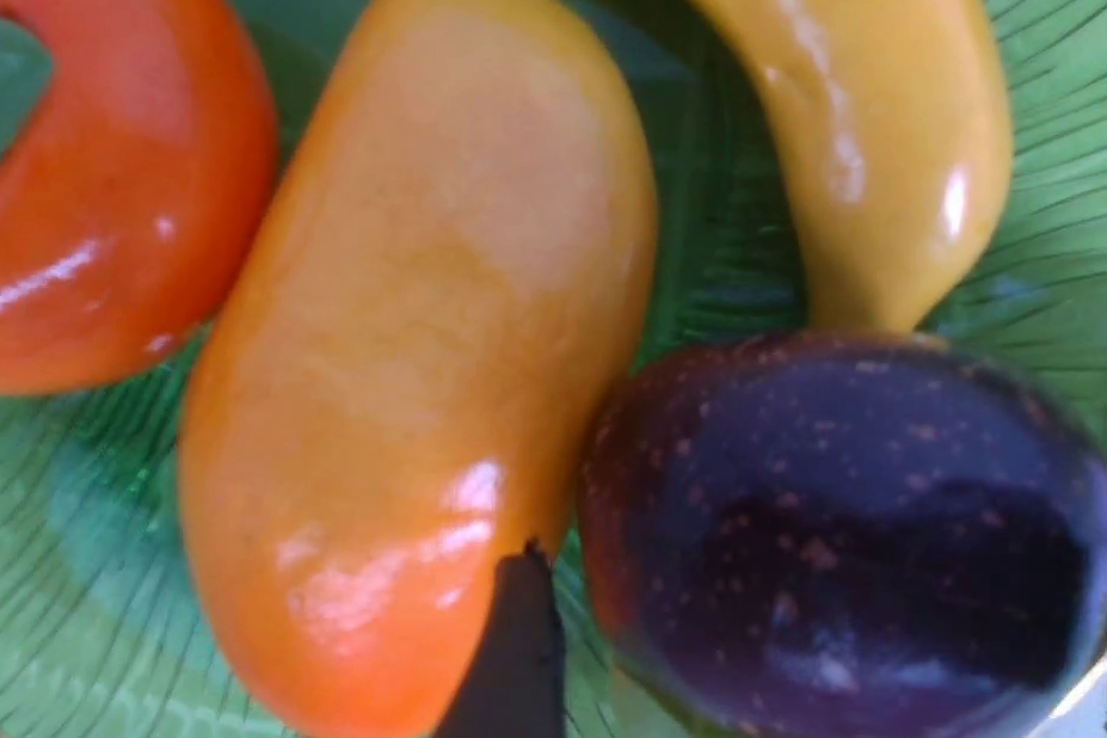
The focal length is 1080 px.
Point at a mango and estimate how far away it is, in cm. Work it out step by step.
Pixel: (410, 343)
Edges: (262, 702), (579, 19)
Span in pixels = √((579 - 262)² + (702 - 19)²) = 753 px
Actual span ≈ 10.4 cm
Depth = focal length · actual span / span in pixels = 1080 · 10.4 / 753 = 14.9 cm
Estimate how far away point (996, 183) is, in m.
0.15
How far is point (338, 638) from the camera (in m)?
0.14
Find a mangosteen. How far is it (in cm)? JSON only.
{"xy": [840, 546], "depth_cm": 10.6}
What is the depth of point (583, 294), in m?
0.14
